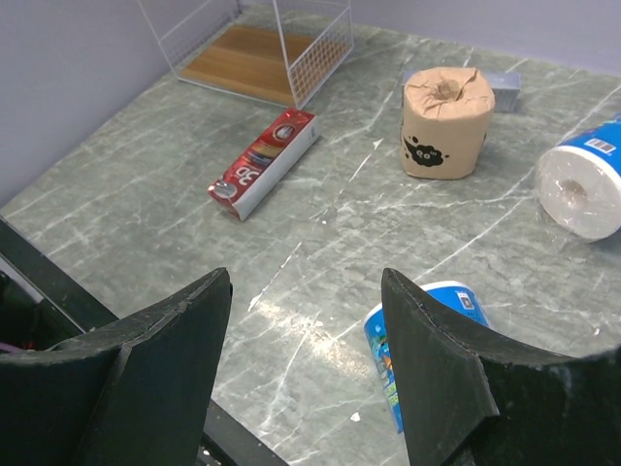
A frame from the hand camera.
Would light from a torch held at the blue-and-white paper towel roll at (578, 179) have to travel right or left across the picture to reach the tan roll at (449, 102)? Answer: left
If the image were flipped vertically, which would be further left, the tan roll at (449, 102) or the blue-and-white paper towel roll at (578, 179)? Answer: the tan roll
